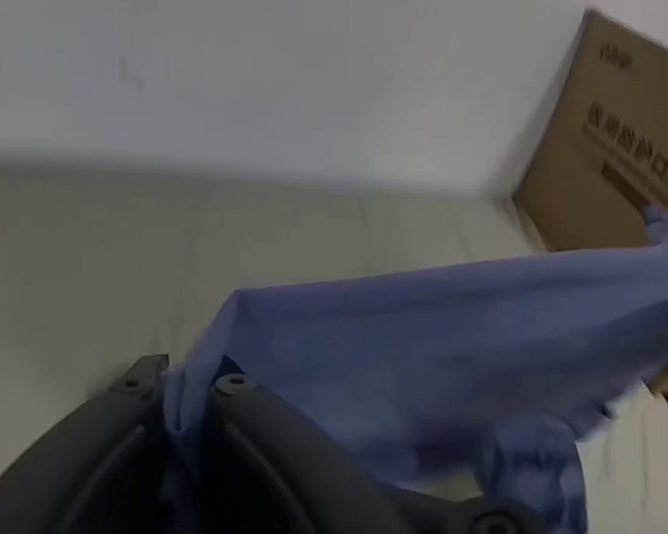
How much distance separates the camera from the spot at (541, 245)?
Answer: 94cm
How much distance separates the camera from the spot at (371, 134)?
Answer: 80cm
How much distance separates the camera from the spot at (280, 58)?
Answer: 64cm
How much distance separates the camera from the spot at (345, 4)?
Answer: 61cm
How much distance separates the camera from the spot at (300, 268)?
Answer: 65cm
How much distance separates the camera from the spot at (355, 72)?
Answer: 70cm
